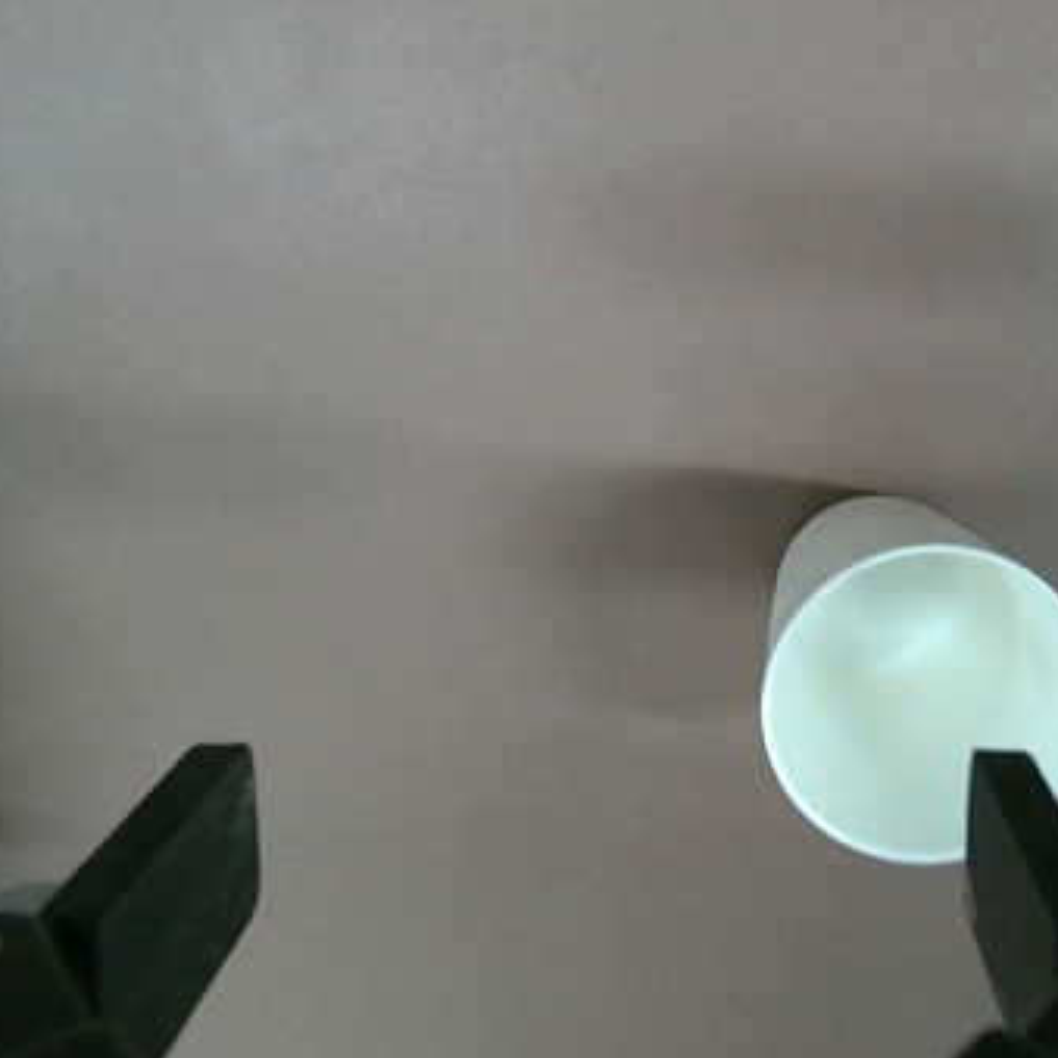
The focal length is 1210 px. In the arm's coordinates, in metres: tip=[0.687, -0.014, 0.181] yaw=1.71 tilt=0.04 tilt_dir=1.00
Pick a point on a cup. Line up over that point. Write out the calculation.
Cup: pixel (922, 653)
Where the gripper would land: (633, 498)
Error right in the picture ≈ 0.083 m
Error up in the picture ≈ -0.048 m
Picture right, in the arm's axes = (cos(yaw), sin(yaw)) = (cos(1.71), sin(1.71)) = (-0.139, 0.990)
Picture up, in the arm's axes = (-sin(yaw), cos(yaw)) = (-0.990, -0.139)
Move = error right × picture right + error up × picture up = 0.083 × (-0.139, 0.990) + (-0.048) × (-0.990, -0.139) = (0.036, 0.089) m
Target = tip + move = (0.687, -0.014) + (0.036, 0.089) = (0.723, 0.075) m
Distance to move = √(0.036² + 0.089²) = 0.096 m
Lined up already (within 0.02 m)? 0.096 ≥ 0.02, so no
